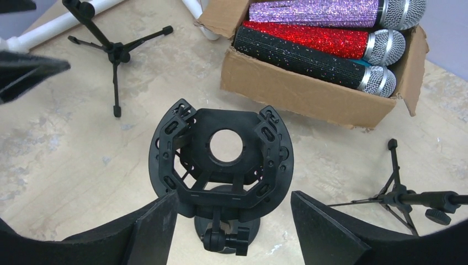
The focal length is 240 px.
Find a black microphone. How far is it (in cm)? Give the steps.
Position in the image: (296, 58)
Endpoints: (234, 39), (395, 86)
Size in the image = sqrt((395 - 234)^2 + (86 - 39)^2) = 168 px
Real size ≈ 22.7 cm
Depth = focal length * real size / size in the image = 240 * 22.7 / 168 = 32.4 cm
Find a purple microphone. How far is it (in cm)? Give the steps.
Position in the image: (395, 14)
Endpoints: (249, 15), (423, 15)
Size in the image = 423 - 249 = 174 px
Real size ≈ 23.5 cm
Depth = focal length * real size / size in the image = 240 * 23.5 / 174 = 32.4 cm
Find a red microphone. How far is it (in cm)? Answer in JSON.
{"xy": [377, 47], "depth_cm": 32.1}
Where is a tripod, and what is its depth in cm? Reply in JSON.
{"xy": [117, 49], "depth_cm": 44.6}
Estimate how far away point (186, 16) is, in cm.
51.1
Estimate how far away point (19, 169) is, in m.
0.43
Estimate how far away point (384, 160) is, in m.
0.43
